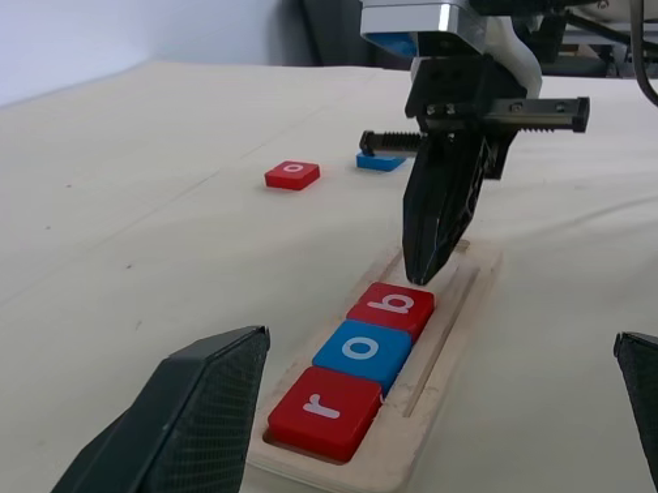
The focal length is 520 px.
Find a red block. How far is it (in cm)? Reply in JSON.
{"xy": [324, 416], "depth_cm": 17.7}
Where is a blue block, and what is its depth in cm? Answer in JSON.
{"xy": [364, 351], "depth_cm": 20.6}
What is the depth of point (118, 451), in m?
0.060
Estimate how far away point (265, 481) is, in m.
0.174
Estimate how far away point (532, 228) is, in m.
0.319
